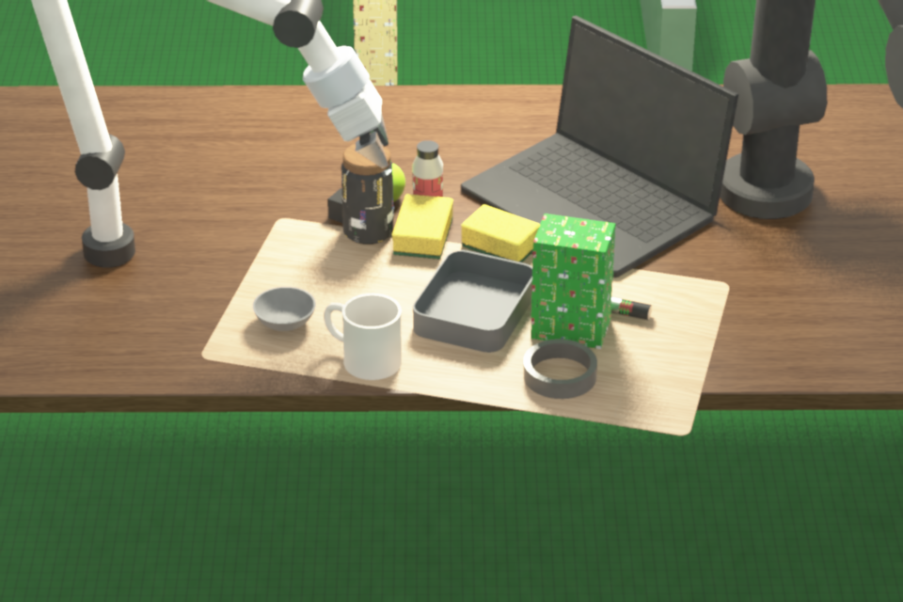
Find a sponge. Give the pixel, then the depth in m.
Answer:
(422, 227), 3.140 m

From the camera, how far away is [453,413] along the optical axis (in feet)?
12.64

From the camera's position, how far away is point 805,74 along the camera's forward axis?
123.24 inches

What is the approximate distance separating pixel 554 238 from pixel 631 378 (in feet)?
0.67

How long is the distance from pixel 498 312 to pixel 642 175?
37.6 centimetres

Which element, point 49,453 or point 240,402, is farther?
point 49,453

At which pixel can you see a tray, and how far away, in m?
(473, 301), 3.054 m

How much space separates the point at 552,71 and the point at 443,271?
1.76 meters

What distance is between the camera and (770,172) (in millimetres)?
3202

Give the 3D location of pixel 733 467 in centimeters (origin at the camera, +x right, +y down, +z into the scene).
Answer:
(45.5, 27.0, 374.1)

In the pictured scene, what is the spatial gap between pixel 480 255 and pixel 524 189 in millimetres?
208

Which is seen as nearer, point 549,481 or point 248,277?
point 248,277

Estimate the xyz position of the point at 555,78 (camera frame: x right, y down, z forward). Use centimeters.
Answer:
(21.3, -45.6, 474.2)

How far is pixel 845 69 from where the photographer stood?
477.5cm

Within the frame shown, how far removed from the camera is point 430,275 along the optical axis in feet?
10.20

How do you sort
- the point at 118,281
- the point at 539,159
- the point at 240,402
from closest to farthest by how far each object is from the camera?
the point at 240,402 → the point at 118,281 → the point at 539,159

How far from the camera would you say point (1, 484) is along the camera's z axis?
3704 millimetres

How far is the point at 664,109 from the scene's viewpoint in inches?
126.44

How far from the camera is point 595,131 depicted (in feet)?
10.89
